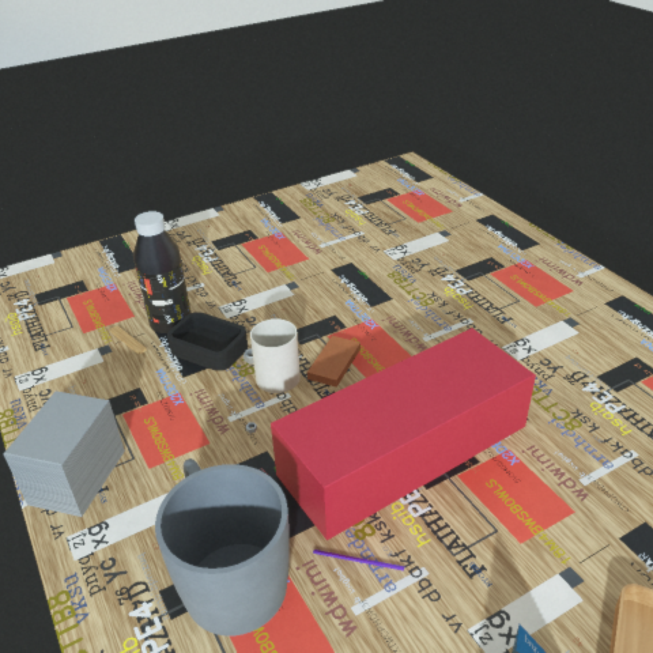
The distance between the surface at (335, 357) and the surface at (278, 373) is 7.5 cm.
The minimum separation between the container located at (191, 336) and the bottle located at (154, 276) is 0.9 cm.
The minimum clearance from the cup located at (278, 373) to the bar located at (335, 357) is 0.8 cm.
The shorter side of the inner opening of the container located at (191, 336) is 4.6 cm.
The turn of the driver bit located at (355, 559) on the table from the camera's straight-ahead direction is 75 deg.
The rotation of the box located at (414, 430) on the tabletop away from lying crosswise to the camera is 33 deg.
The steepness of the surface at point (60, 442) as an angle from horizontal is 0 deg.
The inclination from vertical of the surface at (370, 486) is 0 deg.
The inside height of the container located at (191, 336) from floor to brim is 1.7 cm.
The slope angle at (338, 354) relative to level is 0 deg.
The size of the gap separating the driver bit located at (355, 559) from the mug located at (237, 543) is 2.6 cm.
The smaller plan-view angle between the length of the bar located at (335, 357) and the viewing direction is 26 deg.
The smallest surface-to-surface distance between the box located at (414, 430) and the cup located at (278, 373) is 9.2 cm.
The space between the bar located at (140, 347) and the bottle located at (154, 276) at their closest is 2.6 cm.
